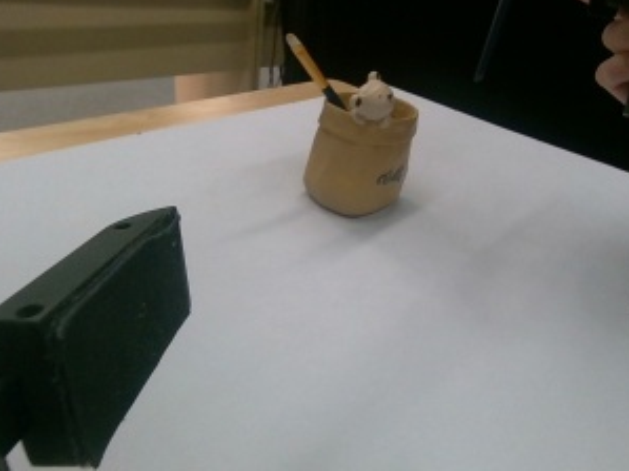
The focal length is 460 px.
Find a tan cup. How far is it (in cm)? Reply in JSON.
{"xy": [356, 169], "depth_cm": 33.2}
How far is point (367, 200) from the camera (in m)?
0.34
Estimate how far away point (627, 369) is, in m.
0.26
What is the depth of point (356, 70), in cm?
141.0
